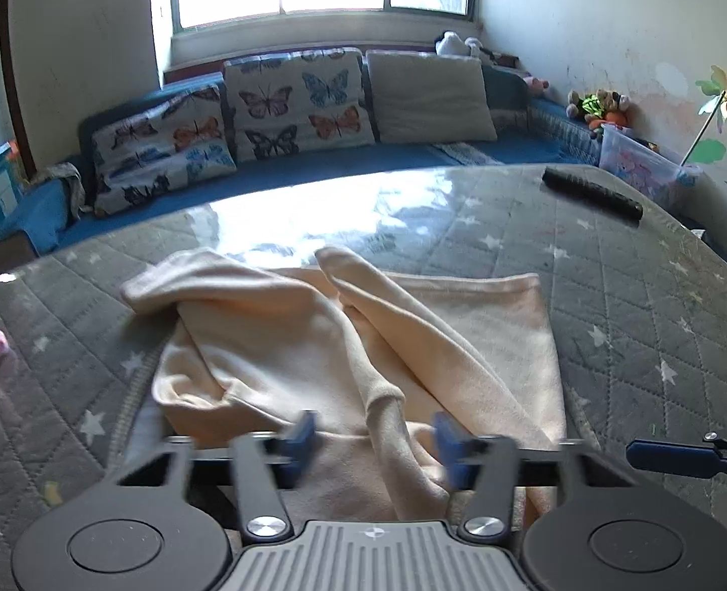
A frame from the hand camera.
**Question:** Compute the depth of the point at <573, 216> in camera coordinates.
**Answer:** about 15.2 in

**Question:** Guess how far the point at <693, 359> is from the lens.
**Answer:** about 8.7 in

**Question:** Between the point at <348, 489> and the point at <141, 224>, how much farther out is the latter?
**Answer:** about 8.9 in

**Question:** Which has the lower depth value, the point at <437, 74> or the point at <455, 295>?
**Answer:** the point at <455, 295>

